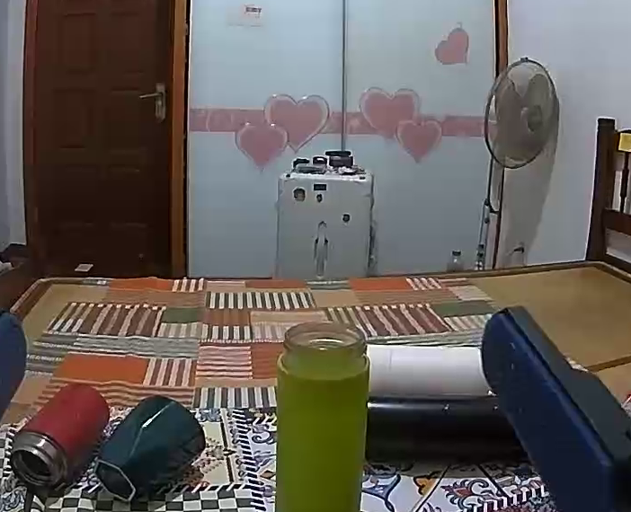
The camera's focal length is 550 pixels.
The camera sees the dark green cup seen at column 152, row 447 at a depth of 42.7 cm.
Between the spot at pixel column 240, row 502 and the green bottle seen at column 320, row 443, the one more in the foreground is the green bottle seen at column 320, row 443.
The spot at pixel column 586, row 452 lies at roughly 8.3 cm from the camera.
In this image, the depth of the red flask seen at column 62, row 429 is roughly 43.7 cm.
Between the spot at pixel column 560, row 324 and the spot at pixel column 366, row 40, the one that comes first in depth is the spot at pixel column 560, row 324.
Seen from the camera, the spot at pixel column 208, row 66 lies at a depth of 226.0 cm.
